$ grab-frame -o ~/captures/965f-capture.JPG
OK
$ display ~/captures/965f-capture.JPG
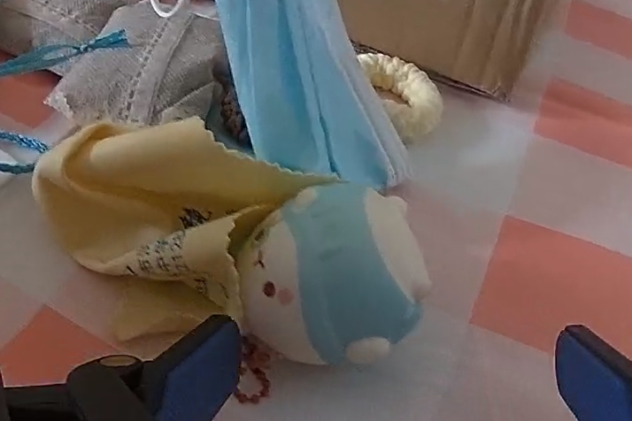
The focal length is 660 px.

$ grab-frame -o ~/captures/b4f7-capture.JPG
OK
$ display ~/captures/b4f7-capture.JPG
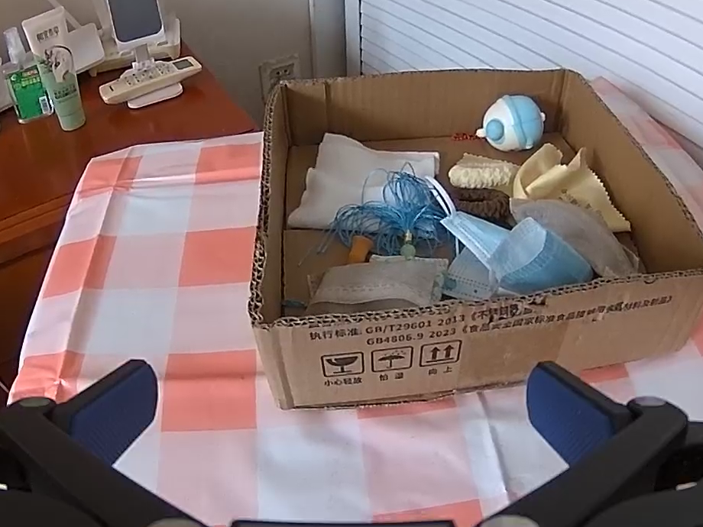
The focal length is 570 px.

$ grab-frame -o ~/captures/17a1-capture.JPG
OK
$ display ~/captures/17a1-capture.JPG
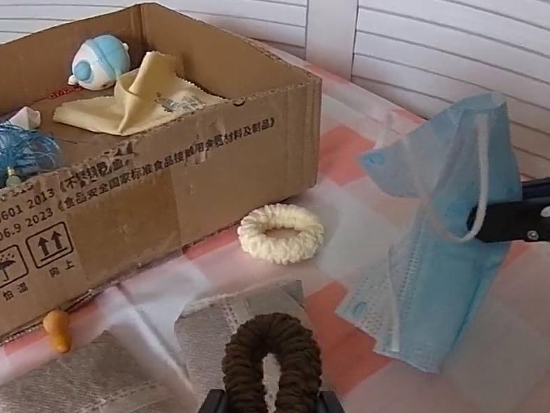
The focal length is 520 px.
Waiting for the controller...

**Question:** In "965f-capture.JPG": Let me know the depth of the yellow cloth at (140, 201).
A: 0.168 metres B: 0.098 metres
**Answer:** A

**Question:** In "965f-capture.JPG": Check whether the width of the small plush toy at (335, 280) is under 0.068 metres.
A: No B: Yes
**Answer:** B

